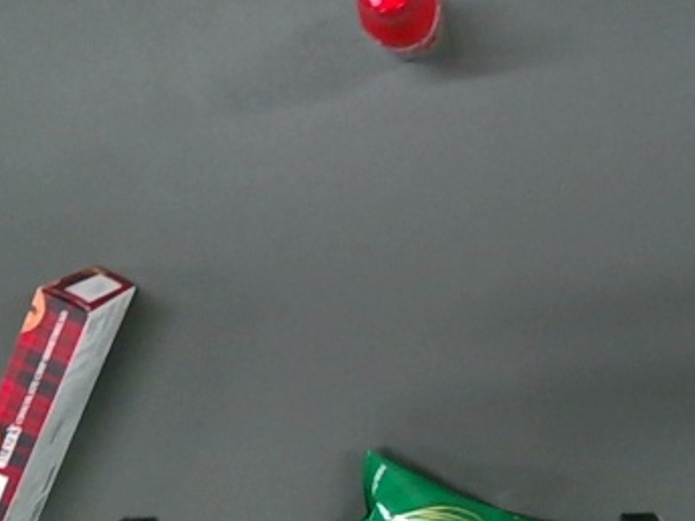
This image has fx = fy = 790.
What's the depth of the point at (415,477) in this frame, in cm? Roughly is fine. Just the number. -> 62
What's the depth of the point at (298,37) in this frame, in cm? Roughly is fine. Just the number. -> 60
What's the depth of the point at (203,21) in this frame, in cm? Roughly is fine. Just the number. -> 61
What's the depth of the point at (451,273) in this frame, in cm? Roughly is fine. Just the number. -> 61
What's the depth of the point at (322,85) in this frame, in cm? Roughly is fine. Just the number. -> 60
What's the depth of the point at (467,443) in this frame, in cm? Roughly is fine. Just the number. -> 64
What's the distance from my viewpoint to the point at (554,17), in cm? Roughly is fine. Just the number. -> 57
